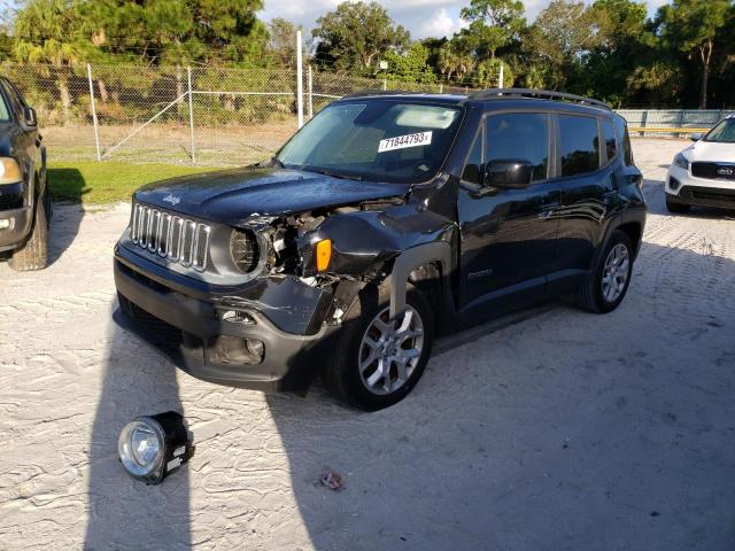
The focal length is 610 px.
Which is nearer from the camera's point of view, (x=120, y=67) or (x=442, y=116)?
(x=442, y=116)

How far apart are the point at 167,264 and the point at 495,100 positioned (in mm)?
2482

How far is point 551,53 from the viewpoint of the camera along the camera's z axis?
52.3 meters

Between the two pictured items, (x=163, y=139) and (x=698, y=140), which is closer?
(x=698, y=140)

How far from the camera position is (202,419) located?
11.7 feet

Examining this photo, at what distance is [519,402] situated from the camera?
3.94m

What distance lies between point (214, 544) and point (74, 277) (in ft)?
14.1

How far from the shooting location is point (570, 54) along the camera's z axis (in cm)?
5269

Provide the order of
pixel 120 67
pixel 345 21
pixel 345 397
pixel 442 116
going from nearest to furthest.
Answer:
pixel 345 397 → pixel 442 116 → pixel 120 67 → pixel 345 21

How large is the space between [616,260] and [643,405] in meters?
2.09

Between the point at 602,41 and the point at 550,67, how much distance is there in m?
4.97

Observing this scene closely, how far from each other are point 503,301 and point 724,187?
743cm

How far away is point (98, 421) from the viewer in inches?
138

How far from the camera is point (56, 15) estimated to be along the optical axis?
80.7 feet

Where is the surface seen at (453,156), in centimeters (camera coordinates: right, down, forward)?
(55, -76, 391)

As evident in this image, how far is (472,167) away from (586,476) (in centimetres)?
199

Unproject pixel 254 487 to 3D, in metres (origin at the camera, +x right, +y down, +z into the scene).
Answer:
(-0.55, 1.03, 2.99)

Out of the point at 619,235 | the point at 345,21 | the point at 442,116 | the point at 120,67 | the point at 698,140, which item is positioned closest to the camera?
the point at 442,116

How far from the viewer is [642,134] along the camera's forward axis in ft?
116

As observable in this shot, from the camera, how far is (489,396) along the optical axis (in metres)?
3.99

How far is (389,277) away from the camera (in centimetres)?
347

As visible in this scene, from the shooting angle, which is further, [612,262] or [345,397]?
[612,262]

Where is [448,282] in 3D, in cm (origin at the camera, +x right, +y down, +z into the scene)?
(51, 5, 386)
